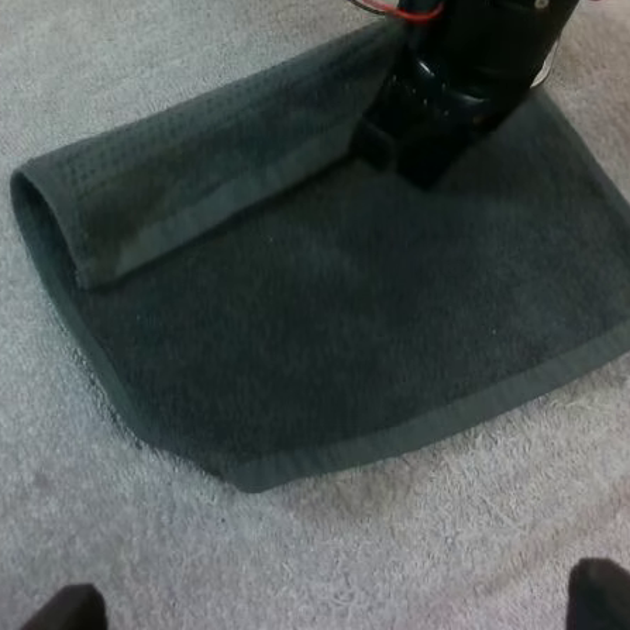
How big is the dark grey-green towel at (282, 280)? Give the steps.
Physical size ≈ 27.8 cm
Opposite edges: (89, 357), (593, 158)
Size in pixels = √((593 - 89)² + (357 - 158)²) = 542 px
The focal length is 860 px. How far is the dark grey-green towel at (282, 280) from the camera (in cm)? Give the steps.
Distance = focal length × physical size / size in pixels = 860 × 27.8 / 542 = 44.1 cm
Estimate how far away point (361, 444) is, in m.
0.401
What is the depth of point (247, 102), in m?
0.442
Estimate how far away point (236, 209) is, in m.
0.436
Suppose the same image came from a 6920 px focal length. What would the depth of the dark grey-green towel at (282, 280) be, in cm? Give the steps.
Distance = focal length × physical size / size in pixels = 6920 × 27.8 / 542 = 354.9 cm
